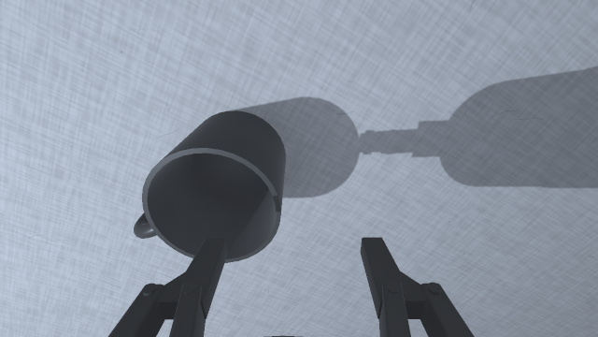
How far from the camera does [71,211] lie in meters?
0.26

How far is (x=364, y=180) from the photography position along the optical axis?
0.25 meters

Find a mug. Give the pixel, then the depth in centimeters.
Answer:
[218,187], 24.3 centimeters

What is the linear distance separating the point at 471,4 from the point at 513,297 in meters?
0.32

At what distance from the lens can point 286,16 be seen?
0.19 m

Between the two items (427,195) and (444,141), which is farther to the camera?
(427,195)

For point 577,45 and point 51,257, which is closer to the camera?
point 577,45

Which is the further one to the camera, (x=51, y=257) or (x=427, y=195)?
(x=51, y=257)

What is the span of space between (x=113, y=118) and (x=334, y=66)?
0.591ft

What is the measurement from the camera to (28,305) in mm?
315

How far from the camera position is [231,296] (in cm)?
31.0

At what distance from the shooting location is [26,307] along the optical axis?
1.037 ft

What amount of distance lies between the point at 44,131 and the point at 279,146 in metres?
0.20

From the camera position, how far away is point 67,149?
23.1 centimetres

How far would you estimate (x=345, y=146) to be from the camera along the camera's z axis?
0.23m

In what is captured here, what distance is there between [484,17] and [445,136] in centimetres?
8.7

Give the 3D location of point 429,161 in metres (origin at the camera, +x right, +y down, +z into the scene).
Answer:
(0.114, -0.006, 0.238)

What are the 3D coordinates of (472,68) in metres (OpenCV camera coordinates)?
(0.130, -0.075, 0.205)
